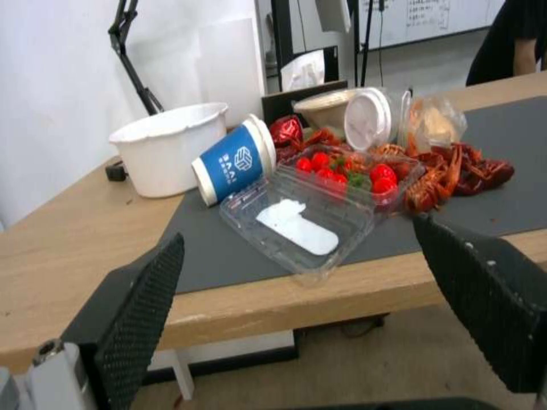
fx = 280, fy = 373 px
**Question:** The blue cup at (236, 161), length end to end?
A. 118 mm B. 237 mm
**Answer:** A. 118 mm

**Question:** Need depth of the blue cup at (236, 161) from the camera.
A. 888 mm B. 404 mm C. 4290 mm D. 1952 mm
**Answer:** B. 404 mm

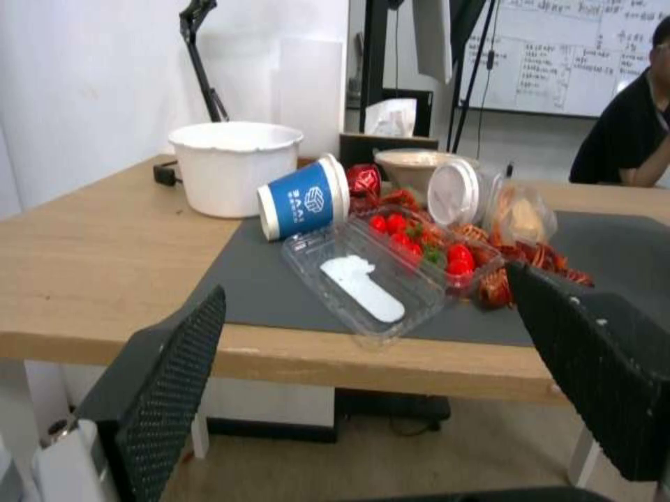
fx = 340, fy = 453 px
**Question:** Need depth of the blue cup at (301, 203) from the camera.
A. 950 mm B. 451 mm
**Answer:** B. 451 mm

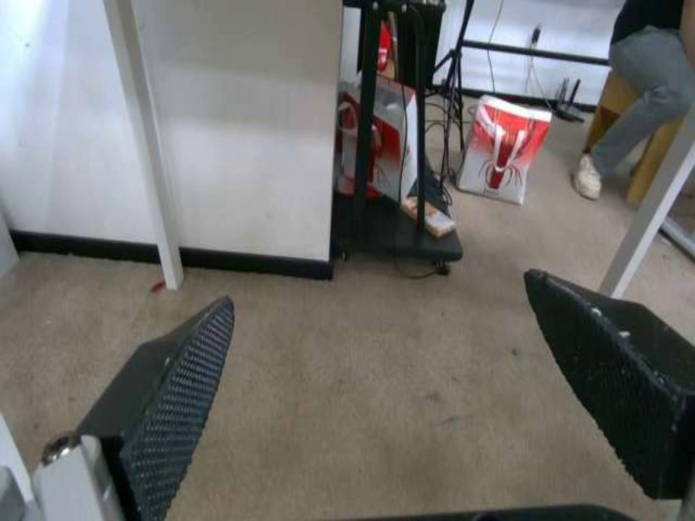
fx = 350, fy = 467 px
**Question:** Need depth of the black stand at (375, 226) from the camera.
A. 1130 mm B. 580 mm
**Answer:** A. 1130 mm

